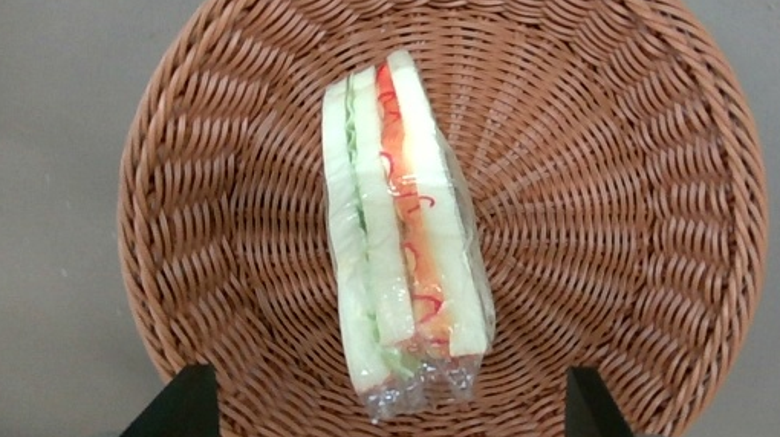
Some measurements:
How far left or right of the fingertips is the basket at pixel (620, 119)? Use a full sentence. The left/right gap between the gripper fingers and the basket at pixel (620, 119) measures 10.5 centimetres to the right.
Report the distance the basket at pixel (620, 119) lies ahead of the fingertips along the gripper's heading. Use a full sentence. Along the gripper's pointing direction, the basket at pixel (620, 119) lies ahead of the fingertips by 15.1 centimetres.
